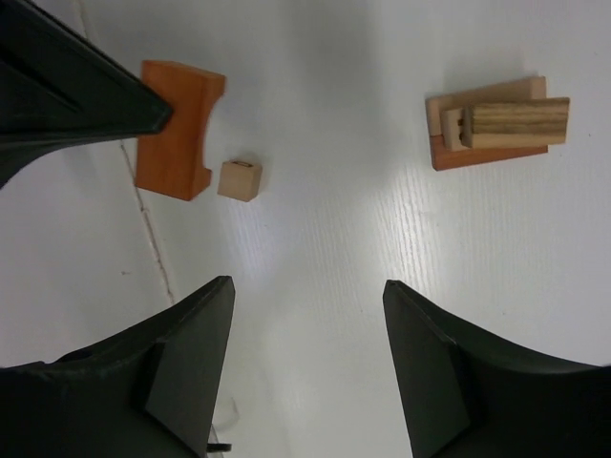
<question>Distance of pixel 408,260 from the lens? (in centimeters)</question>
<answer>The depth is 35.9 centimeters.</answer>
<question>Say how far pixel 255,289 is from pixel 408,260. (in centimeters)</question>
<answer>Around 15.8 centimeters.</answer>
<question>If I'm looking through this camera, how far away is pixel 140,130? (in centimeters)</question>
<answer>The camera is 16.8 centimeters from pixel 140,130.</answer>
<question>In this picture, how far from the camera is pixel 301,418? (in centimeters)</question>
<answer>43.2 centimeters.</answer>
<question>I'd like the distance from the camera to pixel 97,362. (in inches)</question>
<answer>It's about 2.6 inches away.</answer>
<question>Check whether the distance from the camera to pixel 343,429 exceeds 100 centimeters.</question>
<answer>nope</answer>
